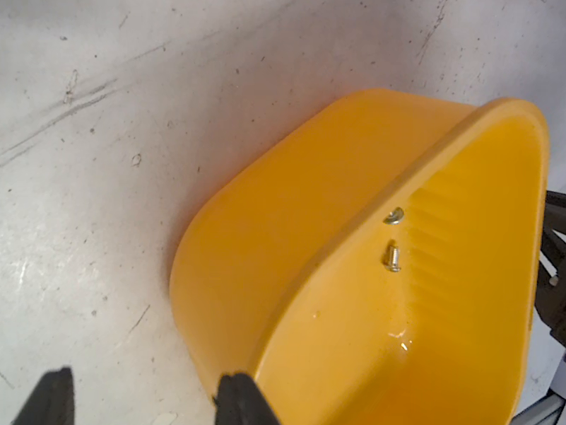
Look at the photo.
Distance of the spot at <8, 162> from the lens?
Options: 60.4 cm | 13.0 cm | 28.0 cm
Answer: 13.0 cm
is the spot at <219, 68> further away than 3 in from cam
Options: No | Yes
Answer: Yes
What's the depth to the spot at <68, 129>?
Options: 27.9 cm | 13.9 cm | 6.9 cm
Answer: 13.9 cm
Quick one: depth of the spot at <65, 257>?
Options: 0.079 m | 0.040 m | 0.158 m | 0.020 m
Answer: 0.158 m
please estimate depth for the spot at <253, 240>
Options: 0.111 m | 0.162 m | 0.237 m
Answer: 0.162 m
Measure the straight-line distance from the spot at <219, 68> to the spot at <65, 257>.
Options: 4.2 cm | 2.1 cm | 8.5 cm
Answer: 8.5 cm
